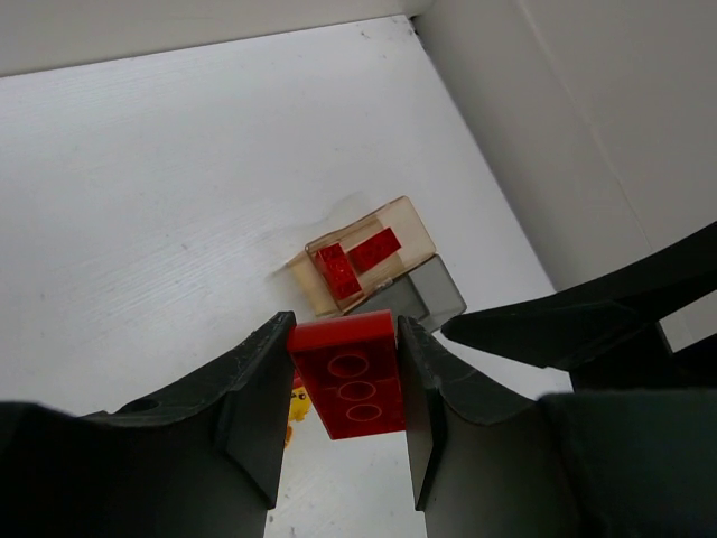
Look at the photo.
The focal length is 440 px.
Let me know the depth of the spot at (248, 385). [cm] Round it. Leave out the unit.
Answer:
9
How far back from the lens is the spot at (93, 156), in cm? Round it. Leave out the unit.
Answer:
42
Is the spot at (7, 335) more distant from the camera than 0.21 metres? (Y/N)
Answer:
Y.
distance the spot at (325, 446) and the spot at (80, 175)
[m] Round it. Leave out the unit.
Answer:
0.37
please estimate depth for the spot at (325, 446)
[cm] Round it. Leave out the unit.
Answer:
48
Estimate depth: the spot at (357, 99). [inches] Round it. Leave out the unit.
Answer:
24
